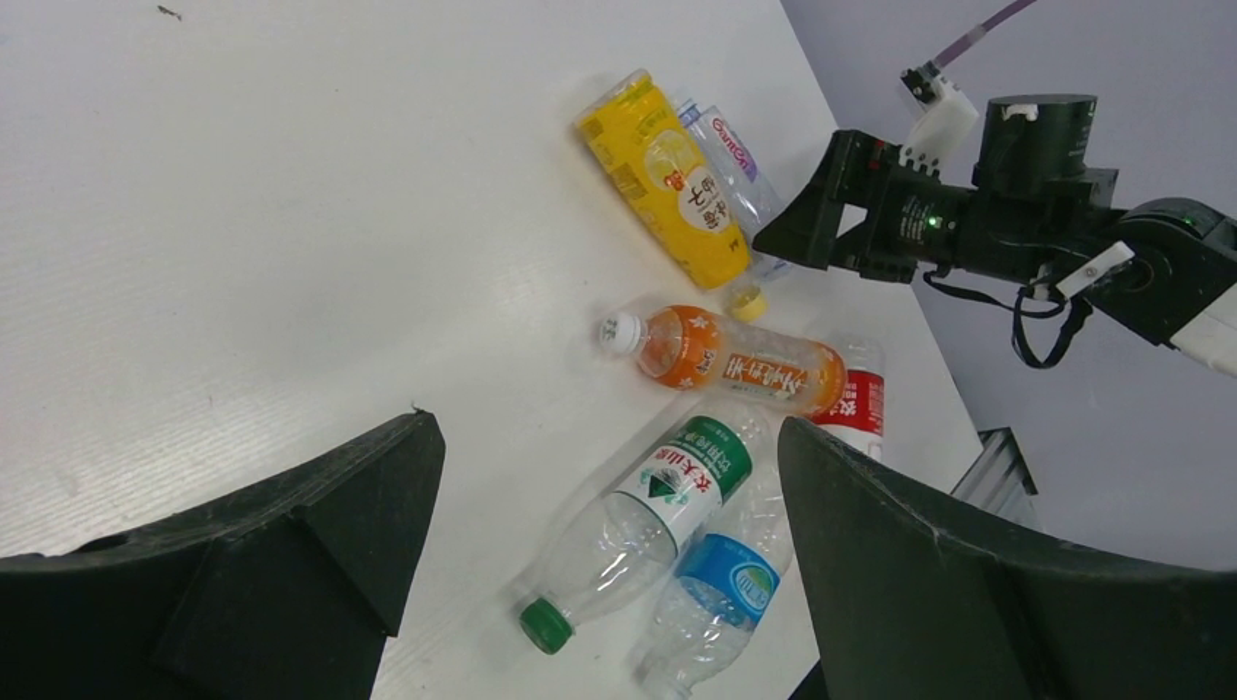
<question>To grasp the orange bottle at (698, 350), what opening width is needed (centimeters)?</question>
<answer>5.5 centimeters</answer>
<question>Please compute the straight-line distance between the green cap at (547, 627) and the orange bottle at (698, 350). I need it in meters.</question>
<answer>0.207 meters</answer>
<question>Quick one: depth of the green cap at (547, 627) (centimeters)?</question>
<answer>37.7 centimeters</answer>
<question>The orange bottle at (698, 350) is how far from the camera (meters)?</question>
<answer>0.453 meters</answer>
